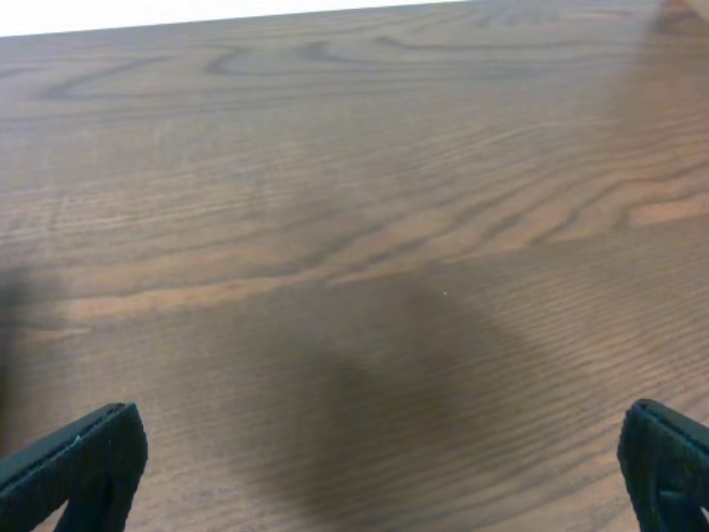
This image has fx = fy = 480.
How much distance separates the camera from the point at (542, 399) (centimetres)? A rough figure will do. Looks like 26 centimetres.
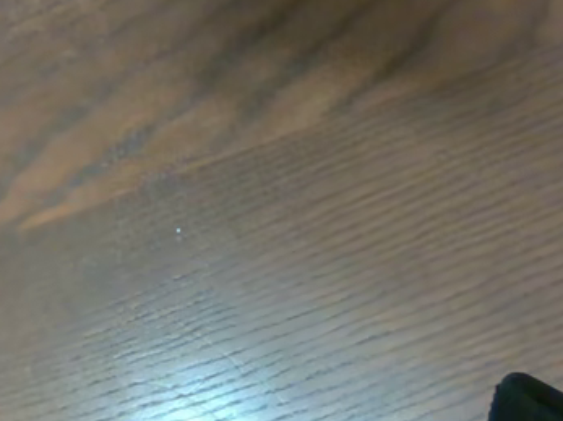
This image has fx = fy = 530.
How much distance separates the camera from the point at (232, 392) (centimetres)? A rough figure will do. Looks like 22 centimetres.
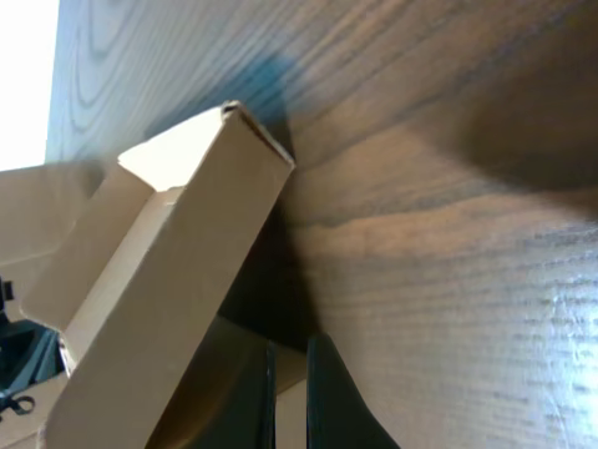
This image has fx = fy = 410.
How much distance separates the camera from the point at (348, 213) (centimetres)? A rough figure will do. Looks like 16 centimetres.
